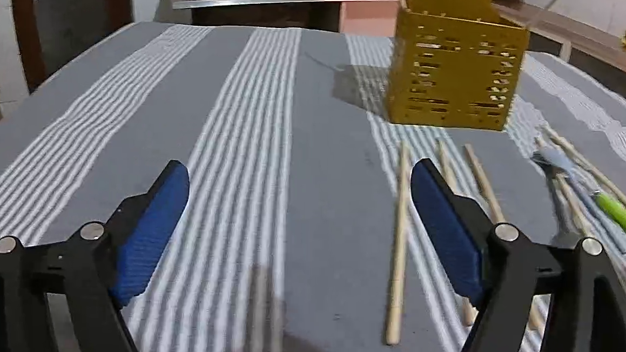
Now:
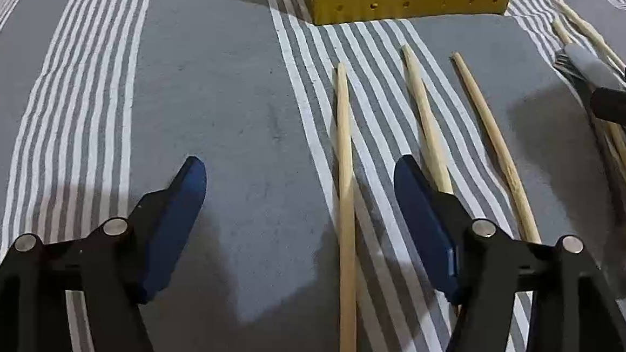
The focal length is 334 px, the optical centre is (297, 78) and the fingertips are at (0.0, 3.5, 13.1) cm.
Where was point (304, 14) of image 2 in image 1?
[385, 117]
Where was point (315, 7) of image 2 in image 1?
[392, 114]
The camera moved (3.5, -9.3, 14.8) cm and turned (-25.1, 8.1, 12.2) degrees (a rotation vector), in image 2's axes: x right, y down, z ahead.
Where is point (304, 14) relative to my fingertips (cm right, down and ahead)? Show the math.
In image 1: (385, 117)
Lens distortion: small
Without the rotation = (385, 117) rotated by (25.1, -8.1, -12.2) degrees = (329, -47)
Disparity in y = -47 - 14 = -61 px
Pixels from centre = -47 - 78 = -125 px
Depth = (focal length * move down - pixels from centre * move ahead) / disparity = (334 * (-9.3) - (-125) * 14.8) / (-61) = (-3106.2 - (-1850)) / (-61) = -1256.2 / (-61) = 20.6 cm
Right of the camera = (x - centre x) * depth / focal length = (304 - 297) * 20.6 / 334 = 0.4 cm
Down from the camera = (y - centre y) * depth / focal length = (14 - 78) * 20.6 / 334 = -3.9 cm
From the fingertips = (right, down, depth) - fingertips = (0.4, -3.9, 20.6) - (0.0, 3.5, 13.1) = (0.4, -7.4, 7.5) cm
Would the fingertips close on that exact spot? no
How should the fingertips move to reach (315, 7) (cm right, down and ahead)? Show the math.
In image 1: (392, 114)
Lens distortion: small
Without the rotation = (392, 114) rotated by (25.1, -8.1, -12.2) degrees = (336, -52)
Disparity in y = -52 - 7 = -59 px
Pixels from centre = -52 - 78 = -130 px
Depth = (focal length * move down - pixels from centre * move ahead) / disparity = (334 * (-9.3) - (-130) * 14.8) / (-59) = (-3106.2 - (-1924)) / (-59) = -1182.2 / (-59) = 20.0 cm
Right of the camera = (x - centre x) * depth / focal length = (315 - 297) * 20.0 / 334 = 1.1 cm
Down from the camera = (y - centre y) * depth / focal length = (7 - 78) * 20.0 / 334 = -4.3 cm
From the fingertips = (right, down, depth) - fingertips = (1.1, -4.3, 20.0) - (0.0, 3.5, 13.1) = (1.1, -7.8, 6.9) cm
Would the fingertips close on that exact spot? no
